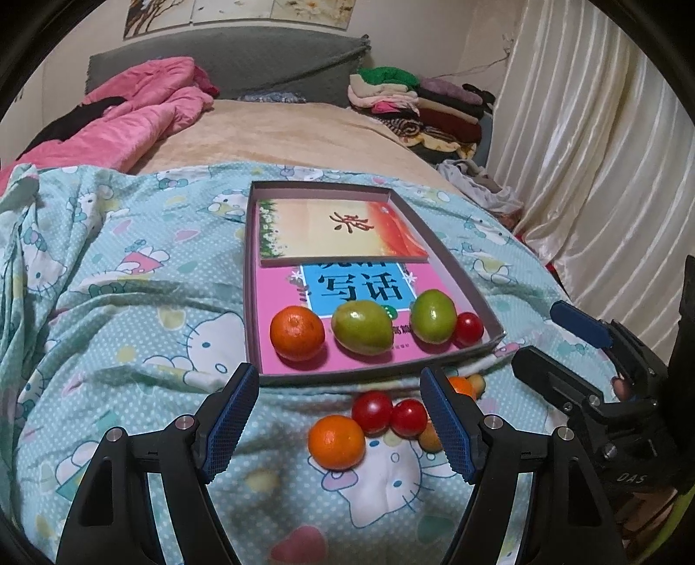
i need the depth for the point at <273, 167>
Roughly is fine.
43 centimetres
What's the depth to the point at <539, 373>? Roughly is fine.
10 centimetres
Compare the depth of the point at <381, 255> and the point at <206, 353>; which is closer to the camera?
the point at <206, 353>
